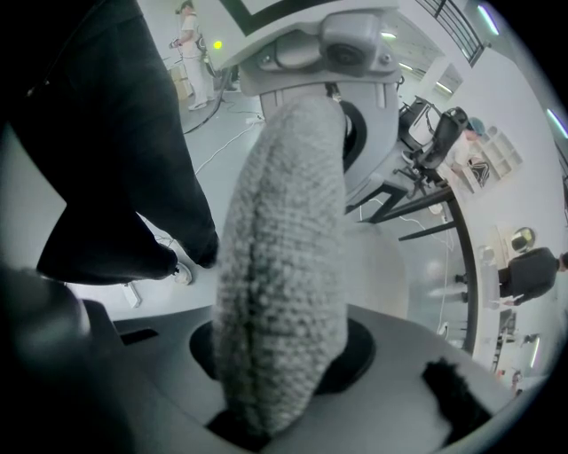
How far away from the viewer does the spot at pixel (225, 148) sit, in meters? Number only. 1.097
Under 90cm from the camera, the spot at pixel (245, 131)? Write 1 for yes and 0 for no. 0
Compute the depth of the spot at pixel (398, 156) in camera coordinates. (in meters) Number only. 1.678
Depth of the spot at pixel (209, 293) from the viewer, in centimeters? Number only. 65.9
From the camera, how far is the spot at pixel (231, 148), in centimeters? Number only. 110.6
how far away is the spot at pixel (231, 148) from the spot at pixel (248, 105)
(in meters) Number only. 1.095
